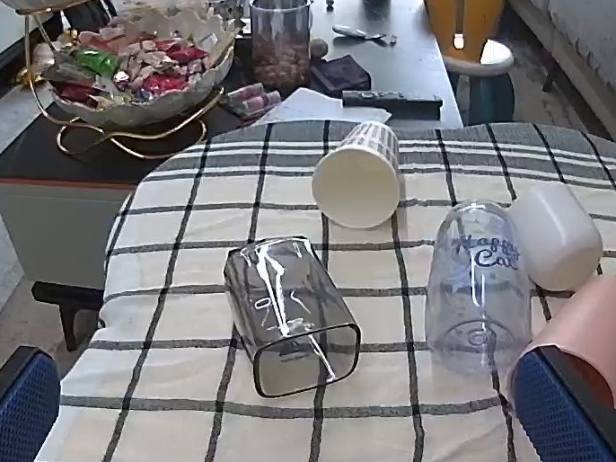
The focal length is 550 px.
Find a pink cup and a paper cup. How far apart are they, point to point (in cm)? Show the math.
Pink cup: pixel (599, 328), depth ≈ 29.0 cm
Paper cup: pixel (355, 182), depth ≈ 46.2 cm
Gap in the image plane ≈ 16.1 cm
Depth gap = 46.2 - 29.0 = 17.2 cm
Total distance = sqrt(gap in the image plane^2 + depth gap^2) = sqrt(16.1^2 + 17.2^2) = 23.6 cm
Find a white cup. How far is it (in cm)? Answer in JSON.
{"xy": [559, 238], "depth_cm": 38.4}
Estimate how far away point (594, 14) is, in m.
1.37
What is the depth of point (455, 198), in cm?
51.2
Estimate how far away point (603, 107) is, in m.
1.36
